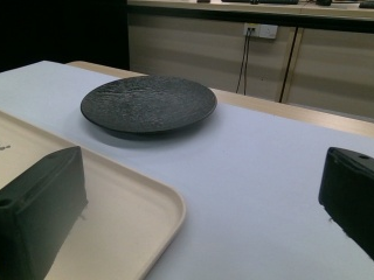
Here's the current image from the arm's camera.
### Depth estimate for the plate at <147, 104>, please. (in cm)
41.6 cm.

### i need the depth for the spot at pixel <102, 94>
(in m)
0.418 m.

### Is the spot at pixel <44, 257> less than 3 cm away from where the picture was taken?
No.

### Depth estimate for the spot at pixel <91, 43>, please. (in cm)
126.1 cm.

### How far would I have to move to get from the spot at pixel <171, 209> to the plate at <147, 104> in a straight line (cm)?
22.6 cm.

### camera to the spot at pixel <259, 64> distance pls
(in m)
1.455 m.

